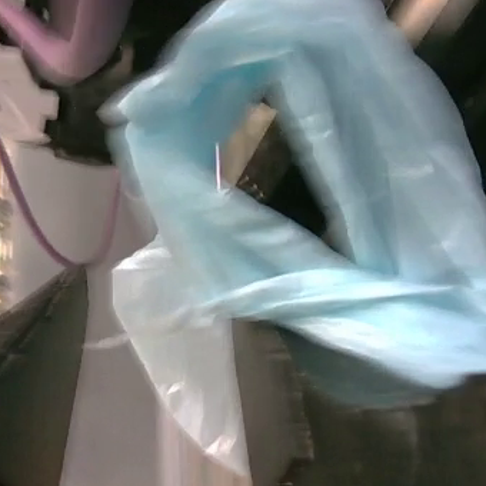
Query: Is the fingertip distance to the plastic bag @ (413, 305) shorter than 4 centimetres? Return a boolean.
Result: False
